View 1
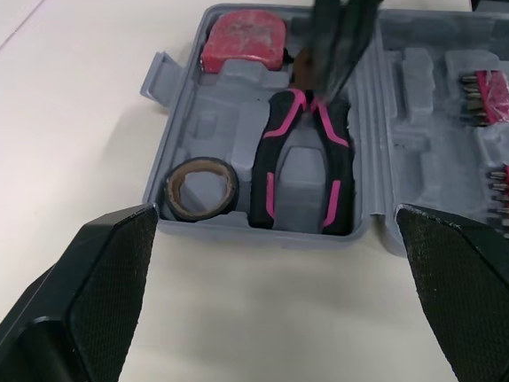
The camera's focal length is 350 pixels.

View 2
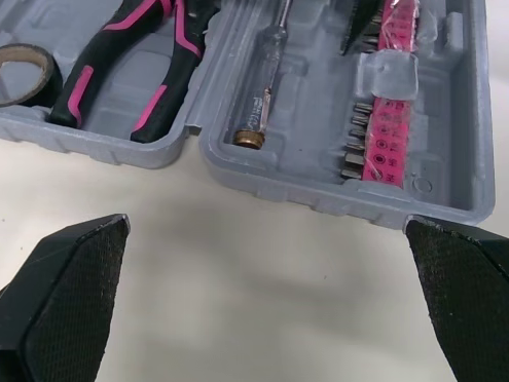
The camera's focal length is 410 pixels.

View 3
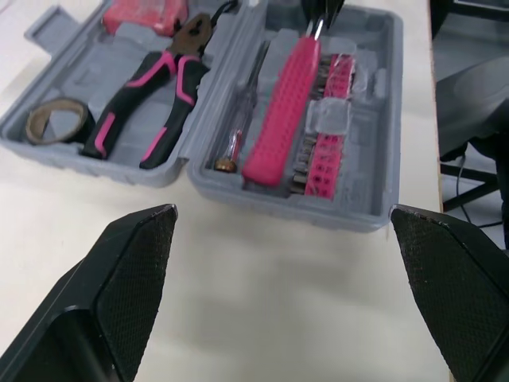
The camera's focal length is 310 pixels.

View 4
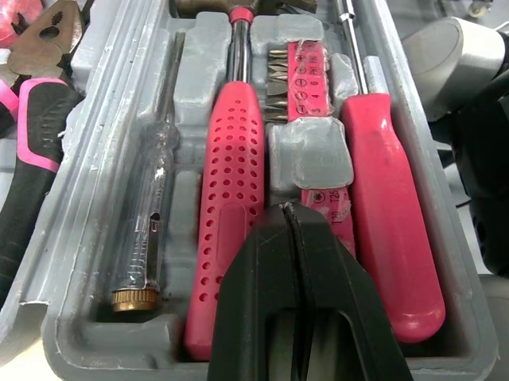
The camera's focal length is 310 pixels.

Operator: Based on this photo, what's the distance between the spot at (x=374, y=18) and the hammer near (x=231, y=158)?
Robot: 4.1 inches
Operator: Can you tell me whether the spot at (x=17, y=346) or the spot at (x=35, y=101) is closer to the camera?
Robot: The spot at (x=17, y=346)
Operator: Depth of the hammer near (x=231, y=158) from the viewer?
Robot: 4.1 inches
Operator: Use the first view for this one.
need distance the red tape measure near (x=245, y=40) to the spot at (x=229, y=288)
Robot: 7.0 inches
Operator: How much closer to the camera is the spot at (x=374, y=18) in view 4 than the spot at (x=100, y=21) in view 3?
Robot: 4.4 inches
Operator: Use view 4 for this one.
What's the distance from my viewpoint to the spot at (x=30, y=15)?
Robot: 5.5 inches
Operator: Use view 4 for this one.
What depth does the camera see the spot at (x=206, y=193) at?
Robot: 3.9 inches
